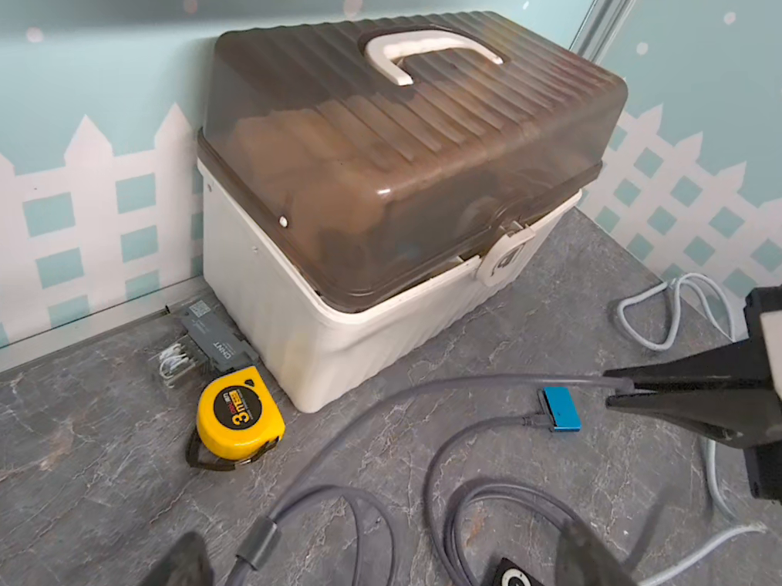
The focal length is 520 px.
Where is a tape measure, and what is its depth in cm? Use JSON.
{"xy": [239, 420], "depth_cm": 37.0}
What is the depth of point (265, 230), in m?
0.338
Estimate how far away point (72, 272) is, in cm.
40.7
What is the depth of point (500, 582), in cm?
36.8
